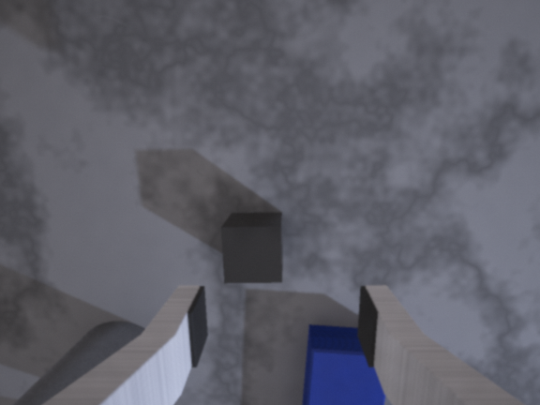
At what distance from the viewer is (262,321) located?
0.232 m

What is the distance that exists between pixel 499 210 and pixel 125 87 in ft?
0.855

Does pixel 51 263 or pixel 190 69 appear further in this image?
pixel 51 263

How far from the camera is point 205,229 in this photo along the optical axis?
0.220 m

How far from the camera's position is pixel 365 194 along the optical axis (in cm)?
20.8

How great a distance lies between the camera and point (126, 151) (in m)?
0.212

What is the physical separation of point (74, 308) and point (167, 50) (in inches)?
7.77

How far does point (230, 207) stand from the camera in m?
0.216

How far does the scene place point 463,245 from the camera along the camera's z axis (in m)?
0.211

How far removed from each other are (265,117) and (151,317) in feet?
0.552

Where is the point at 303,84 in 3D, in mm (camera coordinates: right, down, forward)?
(21, -75, 196)

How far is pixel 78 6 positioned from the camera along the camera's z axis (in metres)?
0.195

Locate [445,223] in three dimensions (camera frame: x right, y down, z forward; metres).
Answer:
(0.120, 0.015, 0.209)

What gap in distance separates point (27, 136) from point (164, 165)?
0.093m

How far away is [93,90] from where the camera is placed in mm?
205

